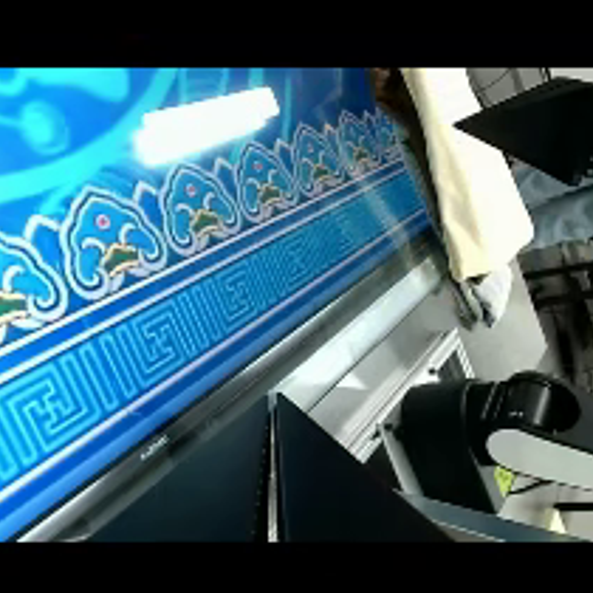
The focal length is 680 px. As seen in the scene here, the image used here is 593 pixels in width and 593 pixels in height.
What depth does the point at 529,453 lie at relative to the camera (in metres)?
0.618

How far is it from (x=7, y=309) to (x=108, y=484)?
13.2 cm

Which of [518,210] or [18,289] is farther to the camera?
[518,210]

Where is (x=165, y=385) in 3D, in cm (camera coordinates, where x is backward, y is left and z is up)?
(-49.6, 9.7, -6.6)

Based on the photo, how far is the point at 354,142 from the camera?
79.0 cm

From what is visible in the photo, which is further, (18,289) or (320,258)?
(320,258)

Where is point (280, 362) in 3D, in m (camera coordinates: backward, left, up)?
(-0.611, 0.014, -0.060)

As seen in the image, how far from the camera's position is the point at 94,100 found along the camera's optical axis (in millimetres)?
495

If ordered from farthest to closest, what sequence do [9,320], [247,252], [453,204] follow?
1. [453,204]
2. [247,252]
3. [9,320]

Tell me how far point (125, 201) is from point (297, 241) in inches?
8.25

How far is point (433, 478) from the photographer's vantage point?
0.697 meters

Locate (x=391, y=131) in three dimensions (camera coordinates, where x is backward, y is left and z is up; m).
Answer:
(-0.861, -0.118, 0.207)

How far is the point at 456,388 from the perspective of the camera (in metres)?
0.688

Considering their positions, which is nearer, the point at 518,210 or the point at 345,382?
the point at 345,382

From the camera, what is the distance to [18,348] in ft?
1.340

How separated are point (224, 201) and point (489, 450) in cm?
34.0

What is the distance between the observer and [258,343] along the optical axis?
0.590 meters

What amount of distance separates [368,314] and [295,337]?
0.453ft

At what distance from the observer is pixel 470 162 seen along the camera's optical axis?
0.894m

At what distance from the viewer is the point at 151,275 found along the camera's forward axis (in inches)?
19.87

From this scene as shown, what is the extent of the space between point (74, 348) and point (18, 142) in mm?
139

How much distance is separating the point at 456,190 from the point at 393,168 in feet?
0.319

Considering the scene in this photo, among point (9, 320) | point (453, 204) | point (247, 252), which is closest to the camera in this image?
point (9, 320)
